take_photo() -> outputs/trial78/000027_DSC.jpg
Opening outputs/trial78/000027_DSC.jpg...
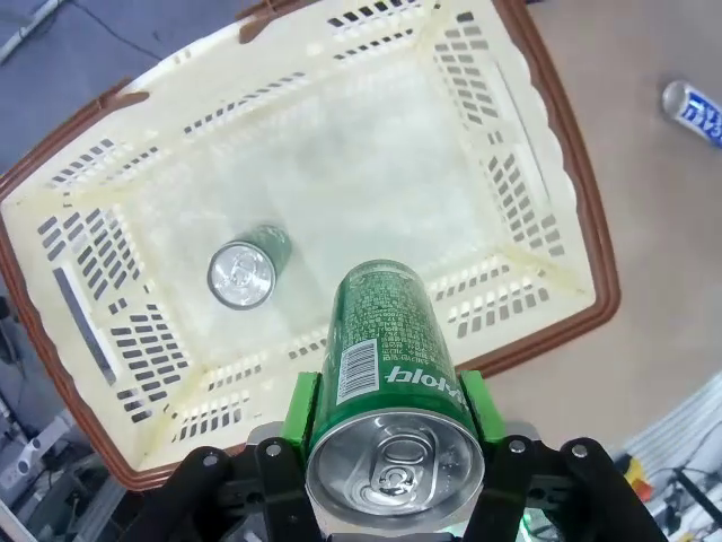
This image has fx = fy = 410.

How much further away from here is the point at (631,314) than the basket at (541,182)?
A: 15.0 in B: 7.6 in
B
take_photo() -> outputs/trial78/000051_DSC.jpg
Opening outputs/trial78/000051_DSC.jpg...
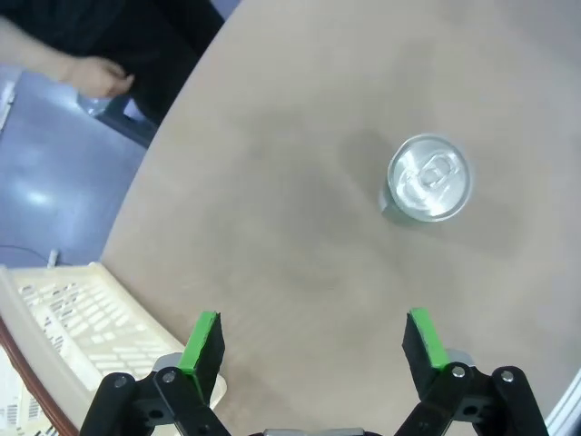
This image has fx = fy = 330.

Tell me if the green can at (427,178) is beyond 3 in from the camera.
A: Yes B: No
A
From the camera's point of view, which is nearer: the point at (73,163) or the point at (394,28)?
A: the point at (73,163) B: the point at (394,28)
B
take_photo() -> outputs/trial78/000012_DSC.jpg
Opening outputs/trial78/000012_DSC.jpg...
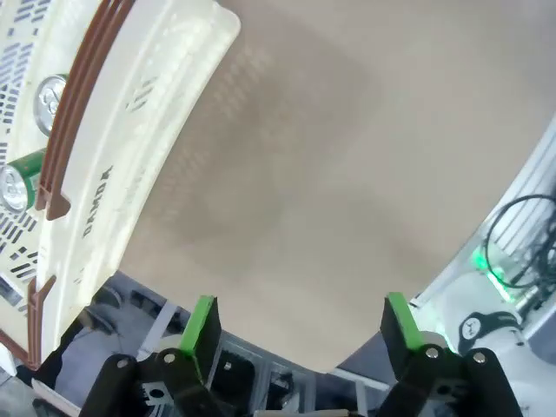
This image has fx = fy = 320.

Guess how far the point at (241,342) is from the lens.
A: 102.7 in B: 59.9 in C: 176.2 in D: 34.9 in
B
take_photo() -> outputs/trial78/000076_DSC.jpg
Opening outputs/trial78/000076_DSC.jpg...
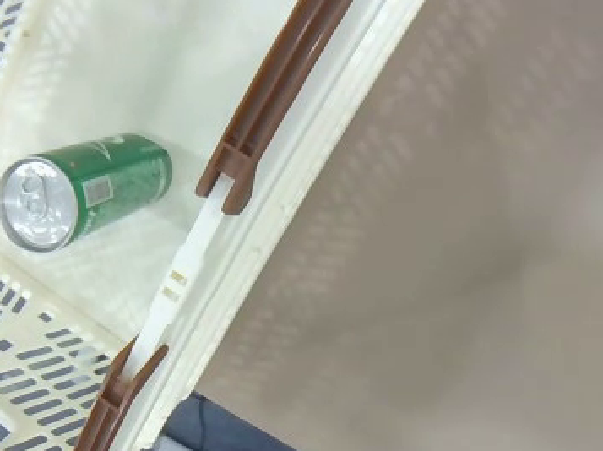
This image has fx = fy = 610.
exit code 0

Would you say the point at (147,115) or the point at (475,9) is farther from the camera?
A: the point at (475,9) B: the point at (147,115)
B
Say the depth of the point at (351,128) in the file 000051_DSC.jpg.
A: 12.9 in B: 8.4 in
A
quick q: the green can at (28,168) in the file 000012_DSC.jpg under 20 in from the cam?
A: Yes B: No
A
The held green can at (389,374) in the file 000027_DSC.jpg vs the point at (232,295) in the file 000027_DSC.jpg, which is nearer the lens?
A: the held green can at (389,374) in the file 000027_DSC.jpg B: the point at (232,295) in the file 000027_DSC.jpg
A
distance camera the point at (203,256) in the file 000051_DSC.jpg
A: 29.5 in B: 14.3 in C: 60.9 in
B
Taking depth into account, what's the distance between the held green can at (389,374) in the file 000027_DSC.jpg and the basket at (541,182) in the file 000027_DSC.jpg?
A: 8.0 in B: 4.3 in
A
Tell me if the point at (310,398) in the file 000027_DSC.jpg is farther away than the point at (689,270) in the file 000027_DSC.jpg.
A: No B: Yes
A
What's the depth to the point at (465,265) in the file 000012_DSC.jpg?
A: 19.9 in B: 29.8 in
A
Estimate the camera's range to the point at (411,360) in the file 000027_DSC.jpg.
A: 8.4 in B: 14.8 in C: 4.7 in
C
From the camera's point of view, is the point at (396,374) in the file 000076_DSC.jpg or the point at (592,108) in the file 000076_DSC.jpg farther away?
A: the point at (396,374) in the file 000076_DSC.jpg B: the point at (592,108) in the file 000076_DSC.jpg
A
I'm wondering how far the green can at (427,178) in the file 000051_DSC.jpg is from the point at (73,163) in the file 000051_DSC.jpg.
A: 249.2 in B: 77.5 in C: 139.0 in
B
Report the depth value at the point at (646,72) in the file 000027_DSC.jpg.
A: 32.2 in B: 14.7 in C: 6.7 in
B
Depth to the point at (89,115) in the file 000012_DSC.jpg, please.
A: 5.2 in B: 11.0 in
A
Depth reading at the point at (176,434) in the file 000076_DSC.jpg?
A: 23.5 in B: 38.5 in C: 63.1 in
C
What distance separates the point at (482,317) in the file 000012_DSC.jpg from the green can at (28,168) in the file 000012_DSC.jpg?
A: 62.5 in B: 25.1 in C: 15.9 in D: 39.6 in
B
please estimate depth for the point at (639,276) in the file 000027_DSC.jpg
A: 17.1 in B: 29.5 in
A
